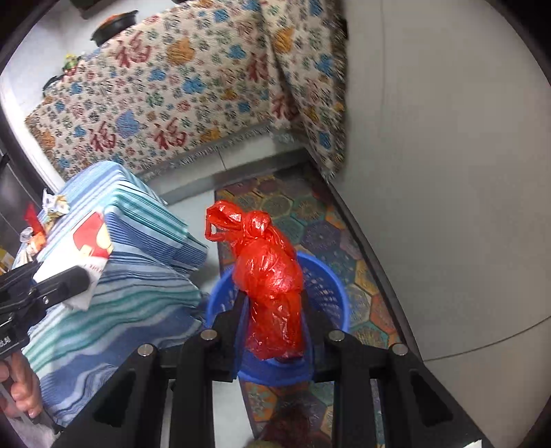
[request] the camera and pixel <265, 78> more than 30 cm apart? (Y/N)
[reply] Y
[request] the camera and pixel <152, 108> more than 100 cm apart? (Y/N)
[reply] N
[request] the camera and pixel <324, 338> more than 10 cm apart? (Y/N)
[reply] N
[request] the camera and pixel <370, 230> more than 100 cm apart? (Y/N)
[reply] N
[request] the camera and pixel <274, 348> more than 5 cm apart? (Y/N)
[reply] Y
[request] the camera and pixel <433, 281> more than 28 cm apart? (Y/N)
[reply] Y
